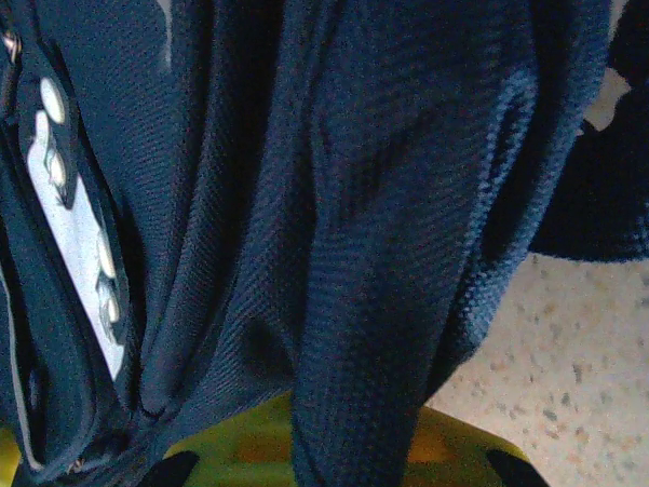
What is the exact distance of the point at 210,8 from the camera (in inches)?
2.89

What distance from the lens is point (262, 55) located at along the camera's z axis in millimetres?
74

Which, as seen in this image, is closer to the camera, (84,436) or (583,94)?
(583,94)

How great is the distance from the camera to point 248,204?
87 mm

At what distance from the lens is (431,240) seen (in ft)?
0.173

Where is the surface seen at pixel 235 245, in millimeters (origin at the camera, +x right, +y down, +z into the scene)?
(-19, 0, 91)

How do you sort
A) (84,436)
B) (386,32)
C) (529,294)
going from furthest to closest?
(84,436), (529,294), (386,32)

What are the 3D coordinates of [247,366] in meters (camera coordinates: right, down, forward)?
(-0.016, 0.026, 0.090)

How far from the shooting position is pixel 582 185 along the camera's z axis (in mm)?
64

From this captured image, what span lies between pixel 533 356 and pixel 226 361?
0.263 ft

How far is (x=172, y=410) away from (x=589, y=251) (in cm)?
13.0

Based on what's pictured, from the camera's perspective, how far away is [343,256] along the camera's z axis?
57mm

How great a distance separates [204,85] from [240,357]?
0.054 metres

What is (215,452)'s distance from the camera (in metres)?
0.063

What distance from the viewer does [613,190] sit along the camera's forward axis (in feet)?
0.201

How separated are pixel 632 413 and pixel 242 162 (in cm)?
10.6

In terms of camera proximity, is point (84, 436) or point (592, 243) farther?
point (84, 436)

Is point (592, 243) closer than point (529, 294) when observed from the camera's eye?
Yes

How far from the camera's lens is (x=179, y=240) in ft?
0.323

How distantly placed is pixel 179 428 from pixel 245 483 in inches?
3.42

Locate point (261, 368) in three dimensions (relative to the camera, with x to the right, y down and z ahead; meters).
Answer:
(-0.013, 0.027, 0.091)

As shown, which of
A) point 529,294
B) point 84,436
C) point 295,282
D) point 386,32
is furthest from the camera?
point 84,436
